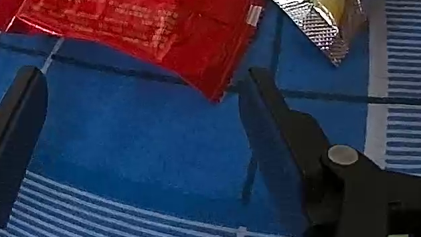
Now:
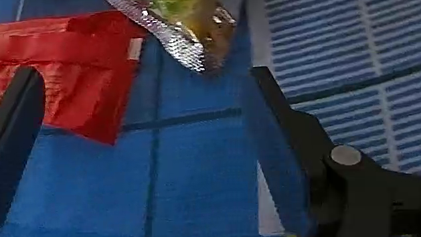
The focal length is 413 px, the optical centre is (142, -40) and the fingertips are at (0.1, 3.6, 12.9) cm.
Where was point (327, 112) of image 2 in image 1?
out of view
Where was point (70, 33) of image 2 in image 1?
out of view
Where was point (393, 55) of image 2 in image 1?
out of view
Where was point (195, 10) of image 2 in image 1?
out of view
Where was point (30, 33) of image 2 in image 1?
out of view
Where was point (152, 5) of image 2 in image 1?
out of view
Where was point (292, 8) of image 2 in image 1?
[407, 23]
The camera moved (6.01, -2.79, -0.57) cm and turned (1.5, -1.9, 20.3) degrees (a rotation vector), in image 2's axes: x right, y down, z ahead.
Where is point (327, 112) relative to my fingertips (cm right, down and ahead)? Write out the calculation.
Match in image 1: out of view, so can't triangulate
Estimated depth ≈ 11.3 cm
Right of the camera ≈ 5.7 cm
Down from the camera ≈ 4.7 cm
Offset = (right, down, depth) - fingertips = (5.7, 4.7, 11.3) - (0.1, 3.6, 12.9) = (5.6, 1.1, -1.6) cm
Between the fingers? no
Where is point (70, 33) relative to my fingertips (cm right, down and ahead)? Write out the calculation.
Match in image 1: out of view, so can't triangulate
Estimated depth ≈ 17.8 cm
Right of the camera = (x - centre x) · depth / focal length = (70 - 142) · 17.8 / 413 = -3.1 cm
Down from the camera = (y - centre y) · depth / focal length = (33 - (-40)) · 17.8 / 413 = 3.1 cm
Offset = (right, down, depth) - fingertips = (-3.1, 3.1, 17.8) - (0.1, 3.6, 12.9) = (-3.2, -0.5, 4.9) cm
Between the fingers? no
